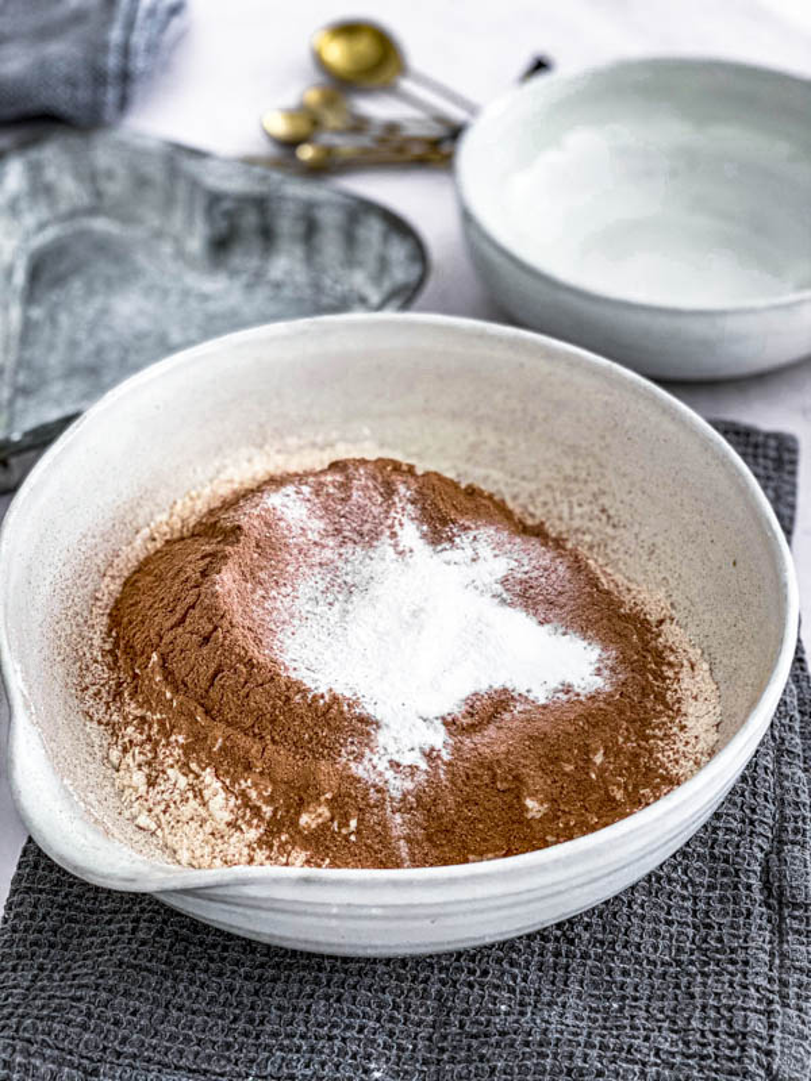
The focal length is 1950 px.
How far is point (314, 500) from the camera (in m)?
0.591
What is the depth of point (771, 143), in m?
0.754
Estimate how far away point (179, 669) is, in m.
0.551
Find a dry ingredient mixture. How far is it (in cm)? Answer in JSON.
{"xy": [387, 680], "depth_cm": 54.6}
